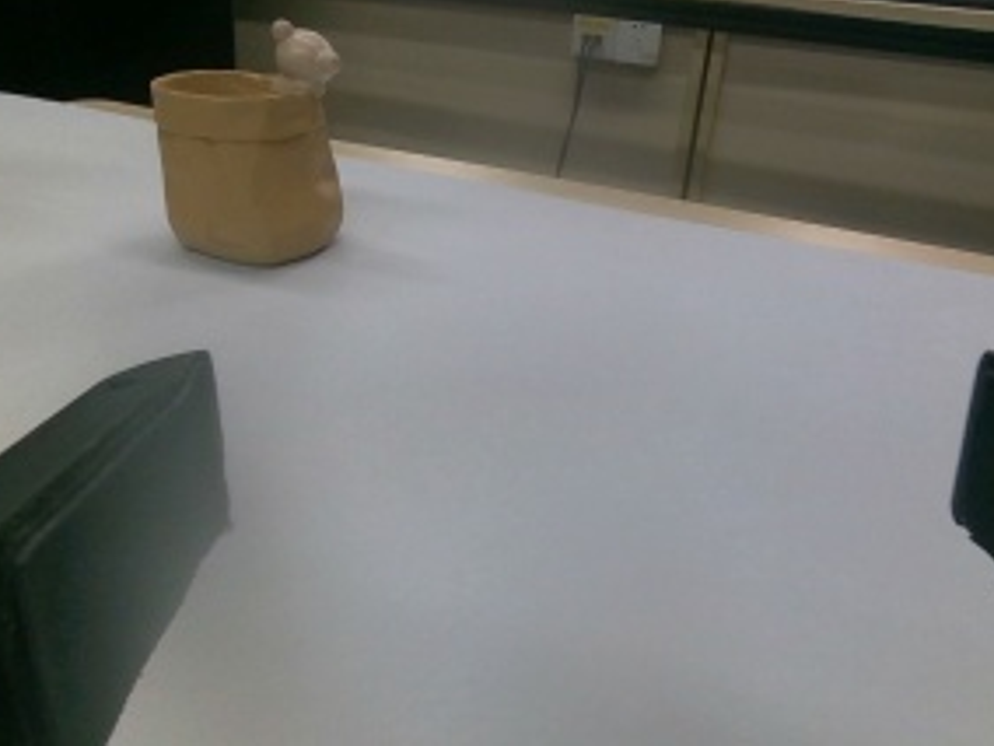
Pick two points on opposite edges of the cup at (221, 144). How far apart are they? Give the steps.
Actual span ≈ 7.7 cm
Edges: (160, 146), (331, 142)
Span in the image = sqrt((331 - 160)^2 + (146 - 142)^2) = 171 px
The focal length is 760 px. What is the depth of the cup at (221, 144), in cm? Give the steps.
Distance = focal length * actual span / span in the image = 760 * 7.7 / 171 = 34.2 cm
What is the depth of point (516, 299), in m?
0.35
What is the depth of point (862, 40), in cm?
131.1
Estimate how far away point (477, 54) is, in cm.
157.3
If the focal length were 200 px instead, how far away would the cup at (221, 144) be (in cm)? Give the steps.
Distance = focal length * actual span / span in the image = 200 * 7.7 / 171 = 9.0 cm
